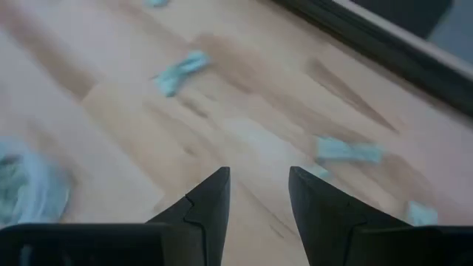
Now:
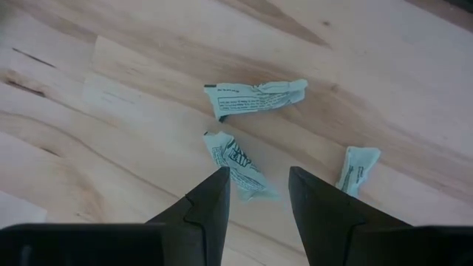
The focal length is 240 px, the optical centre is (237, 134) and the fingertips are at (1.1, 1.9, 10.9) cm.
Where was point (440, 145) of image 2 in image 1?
out of view
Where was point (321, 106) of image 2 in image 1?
[390, 170]
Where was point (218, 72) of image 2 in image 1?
[323, 131]
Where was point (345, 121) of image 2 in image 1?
[407, 185]
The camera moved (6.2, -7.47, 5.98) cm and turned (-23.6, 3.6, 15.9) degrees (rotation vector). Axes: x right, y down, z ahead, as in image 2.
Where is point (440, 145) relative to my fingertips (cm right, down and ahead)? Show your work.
Same point in image 1: out of view, so can't triangulate
Depth ≈ 14.6 cm
Right of the camera ≈ 12.5 cm
Down from the camera ≈ 0.7 cm
From the fingertips = (right, down, depth) - fingertips = (12.5, 0.7, 14.6) - (1.1, 1.9, 10.9) = (11.4, -1.2, 3.7) cm
Between the fingers? no
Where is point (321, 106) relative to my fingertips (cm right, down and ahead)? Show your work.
Same point in image 1: (390, 170)
Lens distortion: small
Corrected for the turn = (390, 170) rotated by (23.6, -3.6, -15.9) degrees = (368, 28)
Disparity in y = 28 - 106 = -78 px
Pixels from centre = 28 - 134 = -106 px
Depth = (focal length × move down - pixels from centre × move ahead) / disparity = (240 × (-7.47) - (-106) × 5.98) / (-78) = (-1792.8 - (-633.88)) / (-78) = -1158.92 / (-78) = 14.9 cm
Right of the camera = (x - centre x) × depth / focal length = (321 - 237) × 14.9 / 240 = 5.2 cm
Down from the camera = (y - centre y) × depth / focal length = (106 - 134) × 14.9 / 240 = -1.7 cm
From the fingertips = (right, down, depth) - fingertips = (5.2, -1.7, 14.9) - (1.1, 1.9, 10.9) = (4.1, -3.6, 4.0) cm
Between the fingers? no
